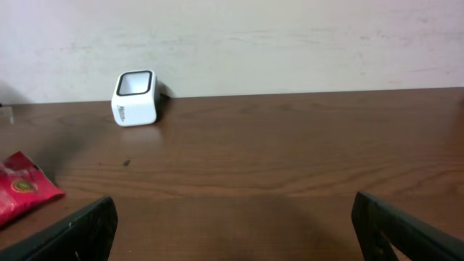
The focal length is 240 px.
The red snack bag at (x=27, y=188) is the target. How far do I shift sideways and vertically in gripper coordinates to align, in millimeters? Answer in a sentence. In the end effector's frame, pointing the fingers straight at the red snack bag at (x=27, y=188) calls for a shift of 272 mm to the left and 131 mm down.
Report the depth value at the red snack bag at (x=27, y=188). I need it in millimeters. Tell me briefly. About 313 mm.
